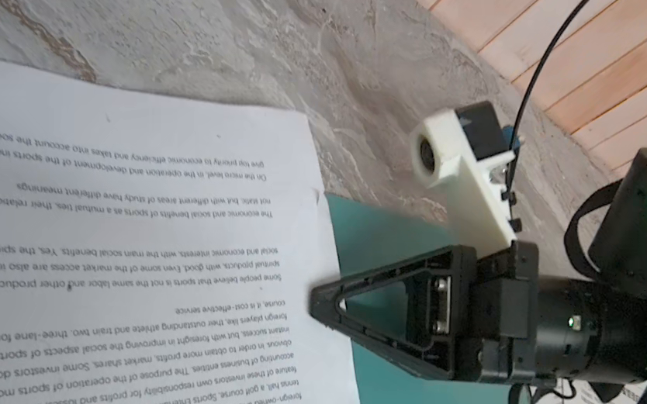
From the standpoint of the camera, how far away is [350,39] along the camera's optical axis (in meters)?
0.414

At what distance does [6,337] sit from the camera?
0.641 feet

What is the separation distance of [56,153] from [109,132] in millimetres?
27

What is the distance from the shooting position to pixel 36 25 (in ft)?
0.853

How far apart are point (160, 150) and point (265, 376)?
11.6 cm

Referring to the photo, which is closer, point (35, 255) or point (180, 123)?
point (35, 255)

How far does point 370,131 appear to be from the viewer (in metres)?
0.387

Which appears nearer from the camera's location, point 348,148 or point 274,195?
point 274,195

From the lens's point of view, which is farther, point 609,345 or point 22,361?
point 609,345

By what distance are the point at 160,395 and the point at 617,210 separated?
0.800 ft

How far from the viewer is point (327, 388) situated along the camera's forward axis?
27.1cm

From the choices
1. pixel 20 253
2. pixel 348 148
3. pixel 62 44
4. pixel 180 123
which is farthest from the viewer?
pixel 348 148

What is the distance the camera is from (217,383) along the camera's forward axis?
0.236 metres

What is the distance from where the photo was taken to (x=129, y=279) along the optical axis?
9.15 inches

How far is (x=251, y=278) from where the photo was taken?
0.891 ft

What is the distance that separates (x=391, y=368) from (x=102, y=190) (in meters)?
0.181

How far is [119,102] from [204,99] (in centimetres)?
4.8

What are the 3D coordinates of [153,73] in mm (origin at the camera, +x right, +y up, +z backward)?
(-85, 57, -289)

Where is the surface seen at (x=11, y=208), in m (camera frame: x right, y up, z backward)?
(-0.122, -0.005, -0.217)

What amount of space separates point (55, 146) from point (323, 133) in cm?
16.3

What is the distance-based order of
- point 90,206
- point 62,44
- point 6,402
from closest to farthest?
point 6,402 < point 90,206 < point 62,44

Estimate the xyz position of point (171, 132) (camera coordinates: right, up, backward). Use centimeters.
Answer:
(-7.6, 2.9, -28.0)

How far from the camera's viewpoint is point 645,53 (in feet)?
1.966
